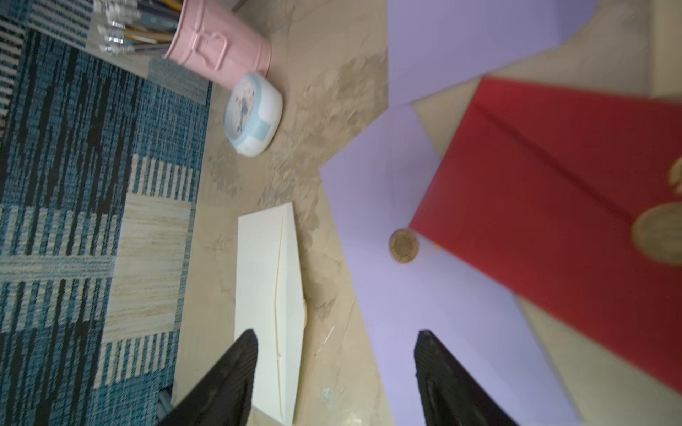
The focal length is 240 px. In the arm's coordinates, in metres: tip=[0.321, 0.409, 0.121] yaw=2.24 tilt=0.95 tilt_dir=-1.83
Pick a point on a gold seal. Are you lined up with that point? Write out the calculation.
Gold seal: at (403, 245)
Spot straight below the gripper: (430, 316)
Error right in the picture ≈ -0.016 m
Error up in the picture ≈ 0.048 m
Picture right, in the arm's axes = (cos(yaw), sin(yaw)) = (cos(2.24), sin(2.24)) = (-0.620, 0.784)
Picture up, in the arm's axes = (-sin(yaw), cos(yaw)) = (-0.784, -0.620)
Move = error right · picture right + error up · picture up = -0.016 · (-0.620, 0.784) + 0.048 · (-0.784, -0.620) = (-0.028, -0.042) m
New position = tip + move = (0.321, 0.409) + (-0.028, -0.042) = (0.293, 0.367) m
Length of the move = √((-0.028)² + (-0.042)²) = 0.050 m
Lined up (within 0.02 m)? 0.050 ≥ 0.02, so no
